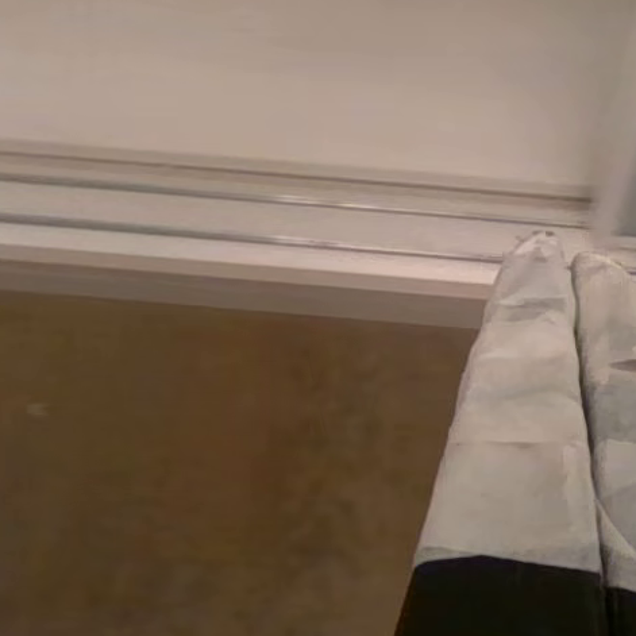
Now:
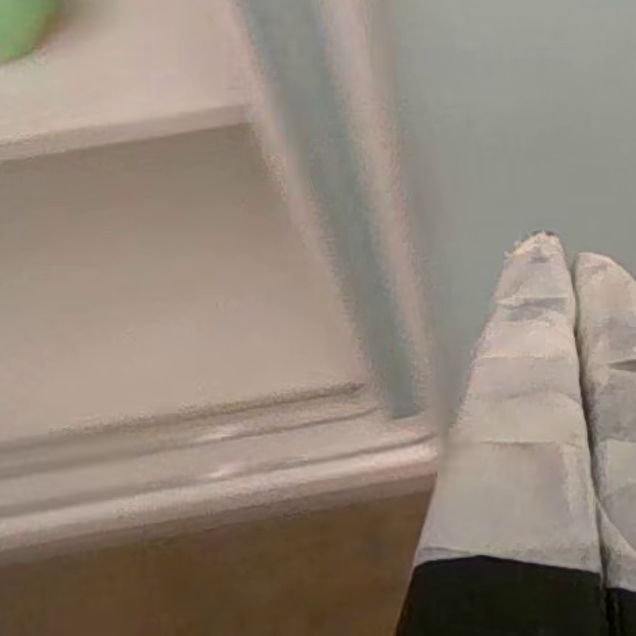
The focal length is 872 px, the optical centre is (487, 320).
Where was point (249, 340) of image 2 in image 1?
[453, 111]
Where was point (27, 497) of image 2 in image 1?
[162, 218]
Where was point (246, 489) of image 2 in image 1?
[417, 271]
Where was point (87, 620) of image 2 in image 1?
[192, 381]
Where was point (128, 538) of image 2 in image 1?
[262, 300]
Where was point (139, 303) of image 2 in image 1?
[335, 43]
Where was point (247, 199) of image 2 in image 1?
out of view
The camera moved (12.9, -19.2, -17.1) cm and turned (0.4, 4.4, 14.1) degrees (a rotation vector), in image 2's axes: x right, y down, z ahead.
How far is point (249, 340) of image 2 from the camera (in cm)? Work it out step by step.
Same point in image 1: (453, 111)
Lens distortion: small
With the camera's turn undone = (453, 111) rotated by (-0.4, -4.4, -14.1) degrees = (337, 139)
Disparity in y = 139 − 340 = -201 px
Pixels from centre = 139 − 320 = -181 px
Depth = (focal length × move down − pixels from centre × move ahead) ÷ disparity = (872 × (-19.2) − (-181) × (-17.1)) ÷ (-201) = (-16742.4 − 3095.1) ÷ (-201) = -19837.5 ÷ (-201) = 98.7 cm
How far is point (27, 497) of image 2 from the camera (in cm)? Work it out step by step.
Same point in image 1: (162, 218)
Lens distortion: small
With the camera's turn undone = (162, 218) rotated by (-0.4, -4.4, -14.1) degrees = (69, 314)
Disparity in y = 314 − 497 = -183 px
Pixels from centre = 314 − 320 = -6 px
Depth = (focal length × move down − pixels from centre × move ahead) ÷ disparity = (872 × (-19.2) − (-6) × (-17.1)) ÷ (-183) = (-16742.4 − 102.6) ÷ (-183) = -16845 ÷ (-183) = 92.0 cm
